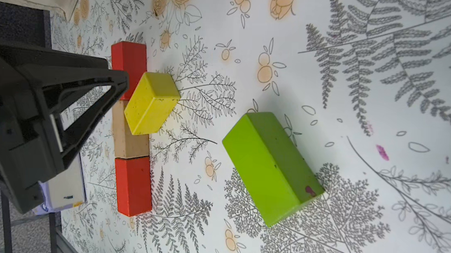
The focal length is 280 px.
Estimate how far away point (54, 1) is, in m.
0.446
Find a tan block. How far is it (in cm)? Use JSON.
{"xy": [131, 146], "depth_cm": 30.6}
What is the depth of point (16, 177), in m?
0.148
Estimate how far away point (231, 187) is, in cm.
22.7
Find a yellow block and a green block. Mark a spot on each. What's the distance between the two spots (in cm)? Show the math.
Yellow block: pixel (156, 95), depth: about 25.4 cm
Green block: pixel (277, 175), depth: about 16.0 cm
Offset across the image: about 10.5 cm
Depth offset = 25.4 - 16.0 = 9.4 cm
Distance = sqrt(offset across the image^2 + depth offset^2) = sqrt(10.5^2 + 9.4^2) = 14.1 cm
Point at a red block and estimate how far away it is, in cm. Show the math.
Pixel: (134, 189)
Edges: (116, 187), (150, 185)
Apparent size = sqrt((150 - 116)^2 + (187 - 185)^2) = 34 px
Actual size: about 3.8 cm
Depth = focal length * actual size / apparent size = 280 * 3.8 / 34 = 31.3 cm
